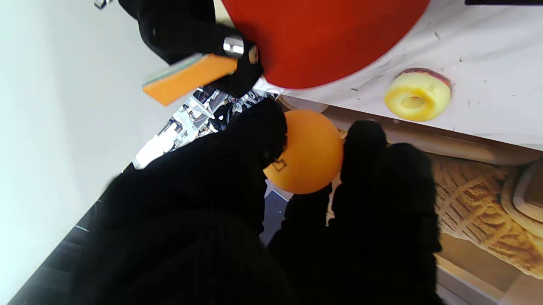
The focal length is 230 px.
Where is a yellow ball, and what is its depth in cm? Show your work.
Location: (306, 167)
Endpoints: (293, 192), (322, 115)
Size in the image = √((322 - 293)² + (192 - 115)²) = 82 px
Physical size ≈ 4.1 cm
Distance = focal length × physical size / size in the image = 230 × 4.1 / 82 = 11.5 cm
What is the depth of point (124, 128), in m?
0.926
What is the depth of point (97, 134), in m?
0.864
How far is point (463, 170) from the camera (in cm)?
44.5
